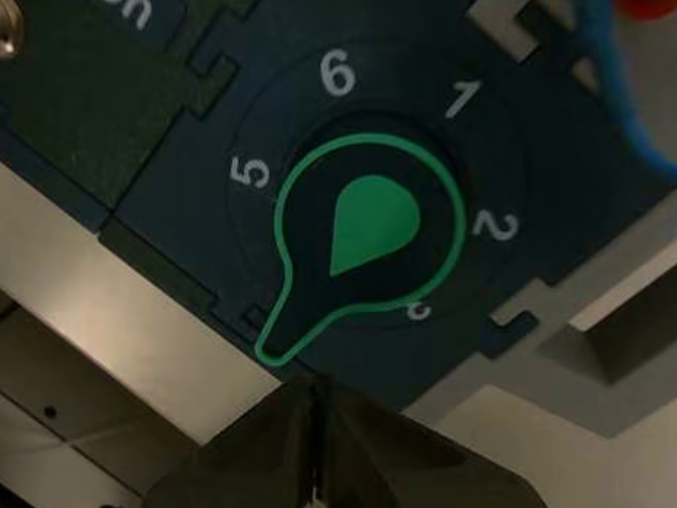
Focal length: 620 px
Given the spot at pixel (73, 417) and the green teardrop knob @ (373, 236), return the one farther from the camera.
The spot at pixel (73, 417).

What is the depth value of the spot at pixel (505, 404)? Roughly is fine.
29 cm.

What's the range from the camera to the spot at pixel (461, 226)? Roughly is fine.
14 cm.

